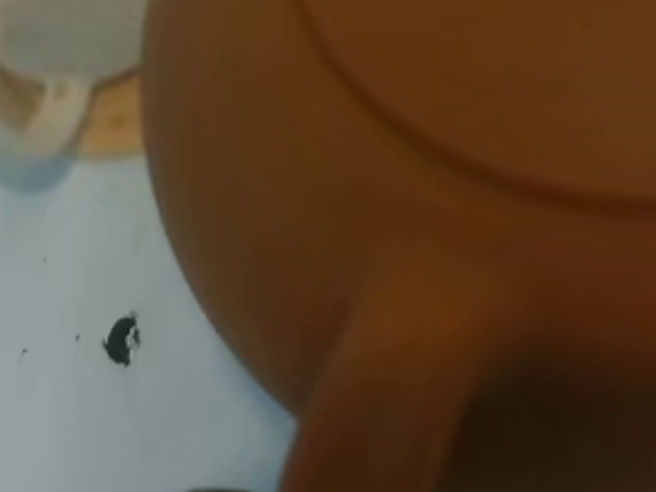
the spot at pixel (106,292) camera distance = 10.1 inches
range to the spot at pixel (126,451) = 9.7 inches
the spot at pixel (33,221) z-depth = 10.5 inches
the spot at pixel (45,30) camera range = 9.6 inches
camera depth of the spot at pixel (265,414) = 9.4 inches
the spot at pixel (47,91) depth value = 10.3 inches
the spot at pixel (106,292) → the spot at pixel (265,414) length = 1.5 inches
